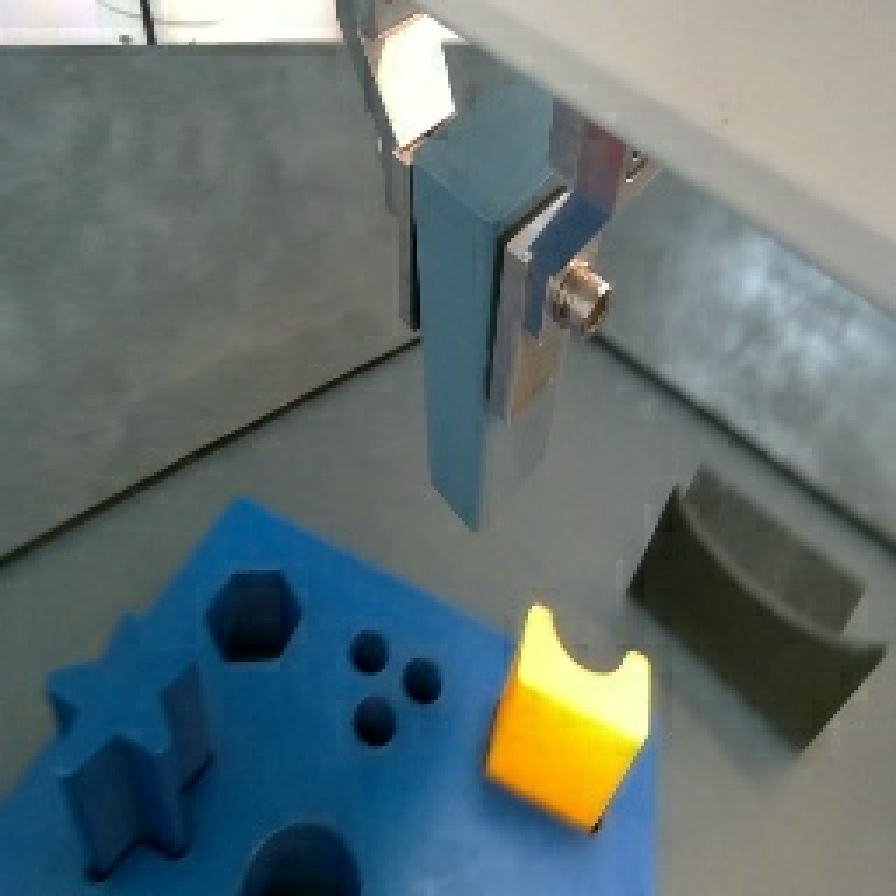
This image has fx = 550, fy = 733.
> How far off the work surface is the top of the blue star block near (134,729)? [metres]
About 0.100 m.
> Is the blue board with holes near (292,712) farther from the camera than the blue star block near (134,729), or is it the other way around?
The blue board with holes.
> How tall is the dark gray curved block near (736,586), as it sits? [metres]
About 0.065 m.
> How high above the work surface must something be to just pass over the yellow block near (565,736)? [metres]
About 0.100 m.
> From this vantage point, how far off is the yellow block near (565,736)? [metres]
About 0.203 m.
